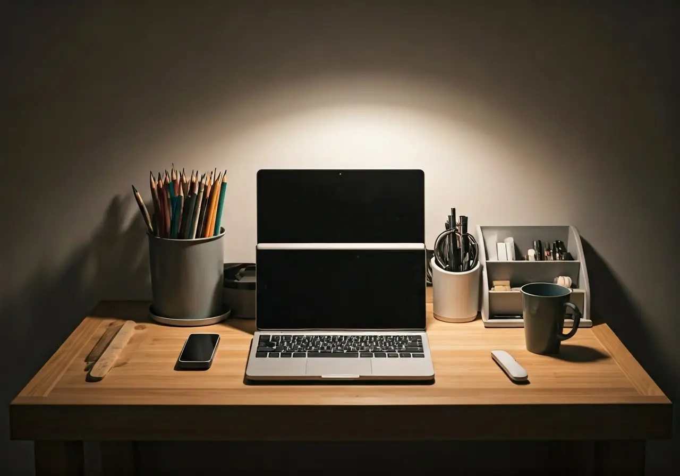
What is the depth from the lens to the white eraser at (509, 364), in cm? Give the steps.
Edges: (494, 350), (526, 382)
Physical size across the view ≈ 8.3 cm
Size in the image = √((526 - 494)² + (382 - 350)²) = 45 px
Focal length ≈ 670 px
Distance from the camera = focal length × physical size / size in the image = 670 × 8.3 / 45 = 123.6 cm
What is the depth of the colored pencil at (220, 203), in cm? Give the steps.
Edges: (225, 171), (216, 235)
Physical size across the view ≈ 14.2 cm
Size in the image = √((225 - 216)² + (235 - 171)²) = 65 px
Distance from the camera = focal length × physical size / size in the image = 670 × 14.2 / 65 = 146.4 cm
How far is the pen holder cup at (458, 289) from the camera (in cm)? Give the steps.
Edges: (434, 257), (435, 317)
Physical size across the view ≈ 13.3 cm
Size in the image = √((435 - 434)² + (317 - 257)²) = 60 px
Distance from the camera = focal length × physical size / size in the image = 670 × 13.3 / 60 = 148.5 cm
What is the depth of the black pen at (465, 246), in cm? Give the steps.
Edges: (463, 215), (466, 270)
Physical size across the view ≈ 12.2 cm
Size in the image = √((466 - 463)² + (270 - 215)²) = 55 px
Distance from the camera = focal length × physical size / size in the image = 670 × 12.2 / 55 = 148.6 cm
